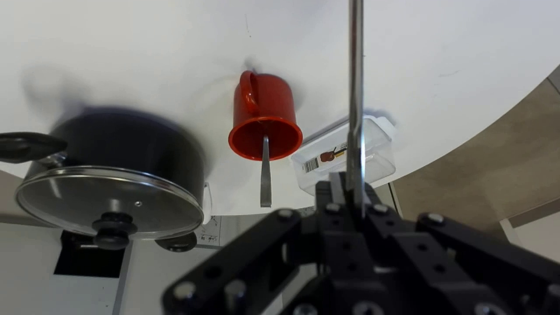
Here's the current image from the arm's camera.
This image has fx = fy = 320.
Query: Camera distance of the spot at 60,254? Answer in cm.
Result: 112.0
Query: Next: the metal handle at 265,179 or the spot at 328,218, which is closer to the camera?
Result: spot at 328,218
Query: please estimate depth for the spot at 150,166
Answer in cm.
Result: 40.0
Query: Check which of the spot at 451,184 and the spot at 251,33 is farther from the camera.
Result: spot at 451,184
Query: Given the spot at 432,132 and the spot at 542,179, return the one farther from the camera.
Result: spot at 542,179
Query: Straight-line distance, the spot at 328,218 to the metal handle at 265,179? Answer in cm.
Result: 30.3
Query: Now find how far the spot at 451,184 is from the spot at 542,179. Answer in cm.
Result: 68.6
